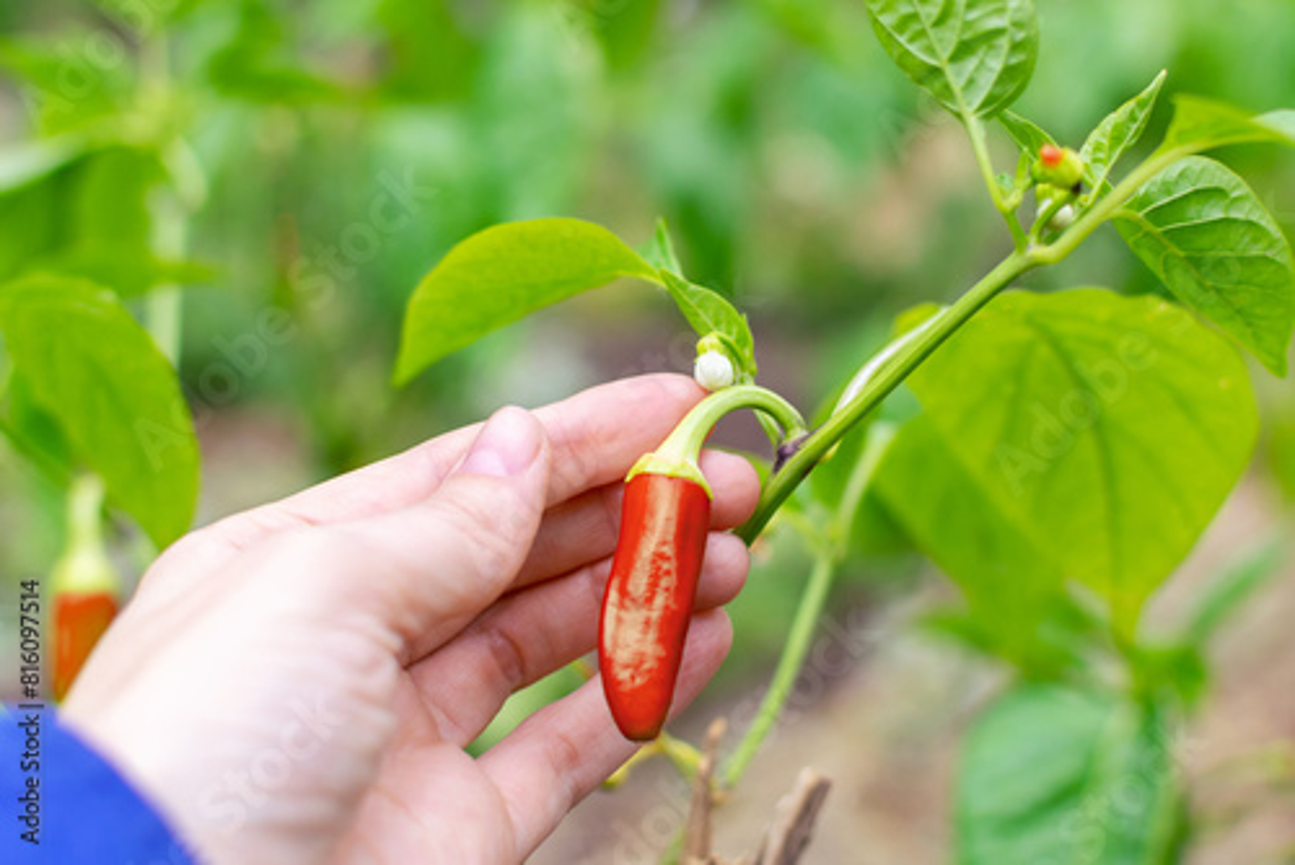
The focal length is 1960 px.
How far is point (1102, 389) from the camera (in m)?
0.46
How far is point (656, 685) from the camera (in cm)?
38.1
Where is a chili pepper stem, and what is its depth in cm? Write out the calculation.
Location: (708, 420)
Edges: (630, 470), (786, 400)
Apparent size = √((786 - 630)² + (470 - 400)²) = 171 px
True size ≈ 3.4 cm
Depth = focal length · true size / apparent size = 1960 · 3.4 / 171 = 39.0 cm
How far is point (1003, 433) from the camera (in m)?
0.47
